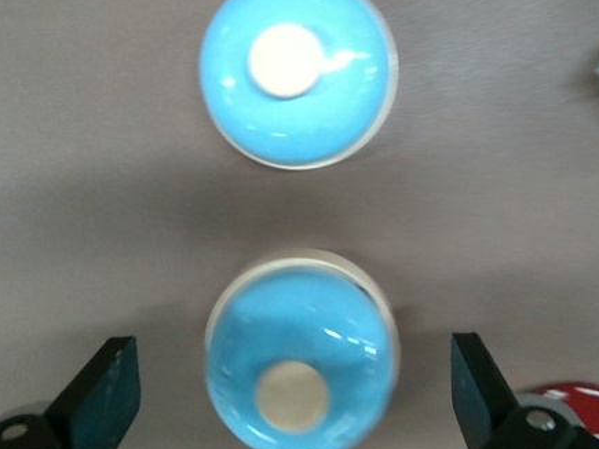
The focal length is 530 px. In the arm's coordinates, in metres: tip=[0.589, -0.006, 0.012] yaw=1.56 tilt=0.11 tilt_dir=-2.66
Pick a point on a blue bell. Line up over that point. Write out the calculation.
Blue bell: at (299, 357)
Where the gripper would land: (294, 344)
Offset right in the image ~ 0.003 m
Offset up in the image ~ 0.001 m
Image right, in the arm's axes = (cos(yaw), sin(yaw)) = (cos(1.56), sin(1.56)) = (0.011, 1.000)
Image up, in the arm's axes = (-sin(yaw), cos(yaw)) = (-1.000, 0.011)
Move = offset right * image right + offset up * image up = 0.003 * (0.011, 1.000) + 0.001 * (-1.000, 0.011) = (-0.001, 0.003) m
New position = tip + move = (0.589, -0.006) + (-0.001, 0.003) = (0.588, -0.003) m
Length of the move = sqrt((-0.001)**2 + 0.003**2) = 0.003 m
Lined up already (within 0.02 m)? 0.003 < 0.02, so yes
